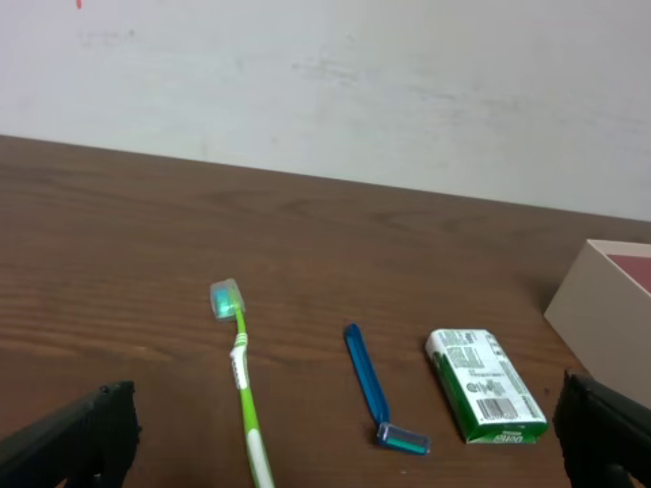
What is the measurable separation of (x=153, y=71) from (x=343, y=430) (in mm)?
458

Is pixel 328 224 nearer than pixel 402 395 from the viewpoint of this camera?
No

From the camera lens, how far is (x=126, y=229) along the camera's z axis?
429 millimetres

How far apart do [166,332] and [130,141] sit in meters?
0.339

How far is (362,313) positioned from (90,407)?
31.5 cm

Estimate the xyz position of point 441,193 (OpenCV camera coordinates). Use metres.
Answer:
(0.173, -0.076, 0.655)

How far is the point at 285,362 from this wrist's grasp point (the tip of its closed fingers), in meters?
0.235

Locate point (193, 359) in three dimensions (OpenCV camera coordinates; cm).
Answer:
(-9.2, 8.1, 31.0)

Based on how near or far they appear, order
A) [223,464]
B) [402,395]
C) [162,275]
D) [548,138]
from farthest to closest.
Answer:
[548,138] > [162,275] > [402,395] > [223,464]

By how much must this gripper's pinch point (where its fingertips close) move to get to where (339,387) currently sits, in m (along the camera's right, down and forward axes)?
(0.008, 0.067, 0.216)

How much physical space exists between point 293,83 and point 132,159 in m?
0.224

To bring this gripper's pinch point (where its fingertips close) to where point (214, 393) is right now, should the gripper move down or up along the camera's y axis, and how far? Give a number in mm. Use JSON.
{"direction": "down", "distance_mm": 64}

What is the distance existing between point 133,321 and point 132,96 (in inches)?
12.92

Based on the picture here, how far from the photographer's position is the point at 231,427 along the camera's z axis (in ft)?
0.885

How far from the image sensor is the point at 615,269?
13.79 inches

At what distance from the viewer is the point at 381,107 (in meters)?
0.574

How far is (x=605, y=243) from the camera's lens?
391 mm

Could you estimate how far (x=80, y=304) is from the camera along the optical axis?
33.4 centimetres

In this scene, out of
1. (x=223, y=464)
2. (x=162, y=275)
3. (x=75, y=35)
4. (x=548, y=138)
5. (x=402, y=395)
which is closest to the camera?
(x=223, y=464)

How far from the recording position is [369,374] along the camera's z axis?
31.7 cm

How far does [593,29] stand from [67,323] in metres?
0.654

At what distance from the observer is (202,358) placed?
311 millimetres

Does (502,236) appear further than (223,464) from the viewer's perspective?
Yes

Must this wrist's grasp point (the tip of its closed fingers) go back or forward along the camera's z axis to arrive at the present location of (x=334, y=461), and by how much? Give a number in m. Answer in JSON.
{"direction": "forward", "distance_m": 0.167}

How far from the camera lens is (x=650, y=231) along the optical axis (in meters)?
0.694

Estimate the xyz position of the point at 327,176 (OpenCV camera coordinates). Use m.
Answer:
(0.003, -0.095, 0.623)

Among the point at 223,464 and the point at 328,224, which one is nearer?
the point at 223,464
